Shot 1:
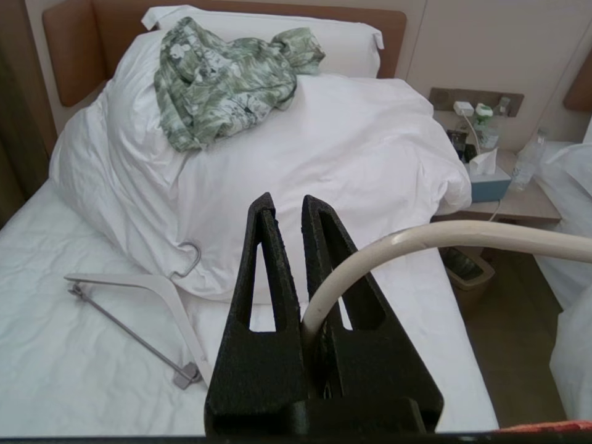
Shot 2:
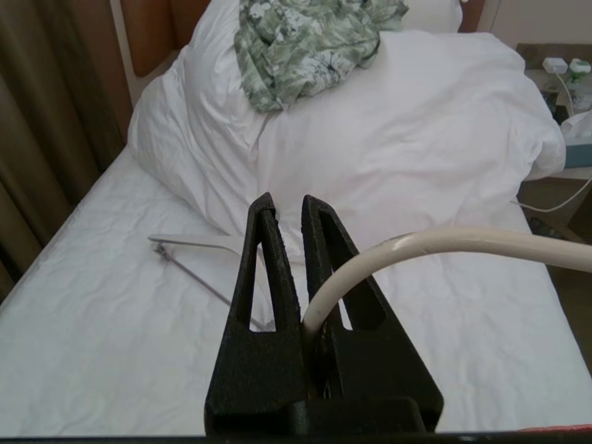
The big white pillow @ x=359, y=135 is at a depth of 0.836m.
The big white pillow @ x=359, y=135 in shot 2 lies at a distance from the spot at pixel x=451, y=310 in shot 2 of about 0.406m.
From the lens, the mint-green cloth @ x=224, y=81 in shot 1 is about 0.849m away.
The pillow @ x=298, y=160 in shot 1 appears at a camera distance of 0.868m.
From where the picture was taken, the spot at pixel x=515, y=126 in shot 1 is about 1.654m away.
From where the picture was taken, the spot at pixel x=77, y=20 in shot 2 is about 1.547m away.
